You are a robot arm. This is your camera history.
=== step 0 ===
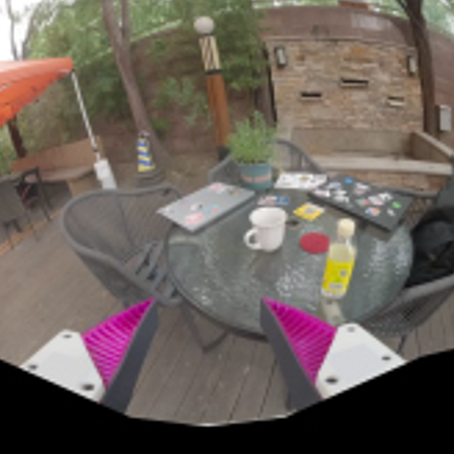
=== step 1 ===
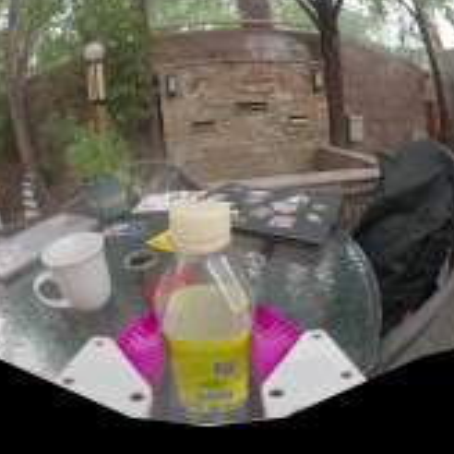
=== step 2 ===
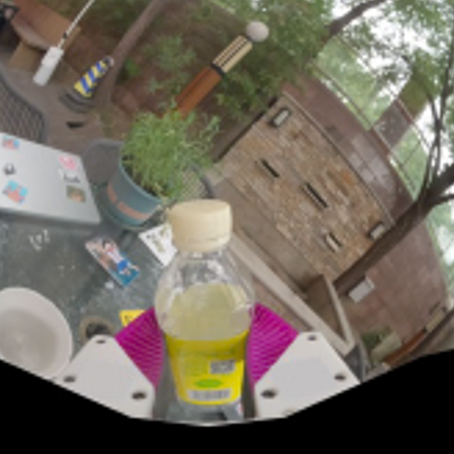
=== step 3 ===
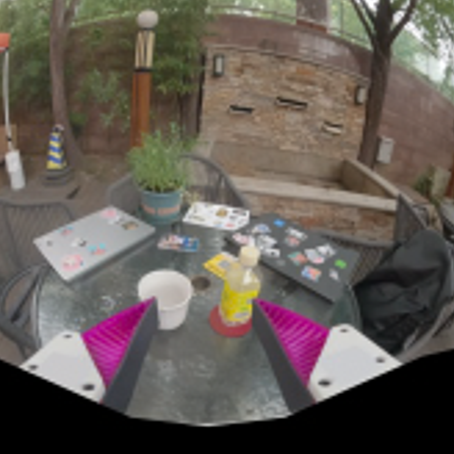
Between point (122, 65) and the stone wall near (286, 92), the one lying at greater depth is the stone wall near (286, 92).
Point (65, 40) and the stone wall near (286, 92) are 11.1 ft apart.
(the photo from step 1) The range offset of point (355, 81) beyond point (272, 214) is 9.2 ft.
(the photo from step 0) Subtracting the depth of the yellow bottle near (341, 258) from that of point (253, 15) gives 6.2 ft.
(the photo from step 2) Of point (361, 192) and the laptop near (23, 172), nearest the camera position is the laptop near (23, 172).
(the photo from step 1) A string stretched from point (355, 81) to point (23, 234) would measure 16.0 ft.
